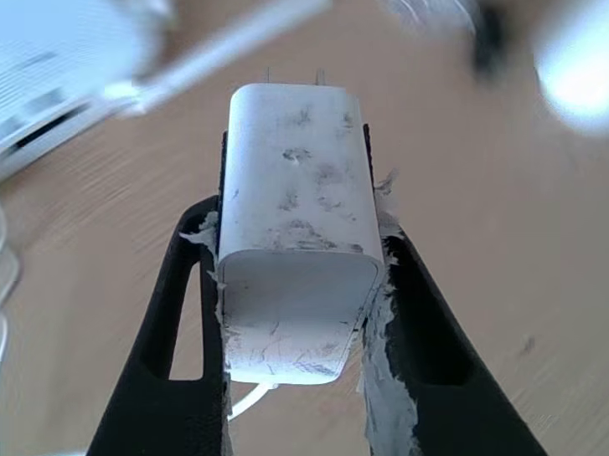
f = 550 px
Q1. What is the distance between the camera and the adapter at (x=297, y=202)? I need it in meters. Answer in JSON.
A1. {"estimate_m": 0.097}

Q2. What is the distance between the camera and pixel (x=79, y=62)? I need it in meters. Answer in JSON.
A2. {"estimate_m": 0.354}

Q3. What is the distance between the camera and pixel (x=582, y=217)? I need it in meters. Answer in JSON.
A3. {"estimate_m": 0.390}

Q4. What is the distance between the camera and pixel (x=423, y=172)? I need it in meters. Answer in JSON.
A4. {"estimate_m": 0.389}

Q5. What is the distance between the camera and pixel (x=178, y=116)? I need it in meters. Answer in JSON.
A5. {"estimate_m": 0.380}

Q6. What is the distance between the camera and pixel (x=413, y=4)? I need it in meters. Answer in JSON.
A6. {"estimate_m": 0.448}

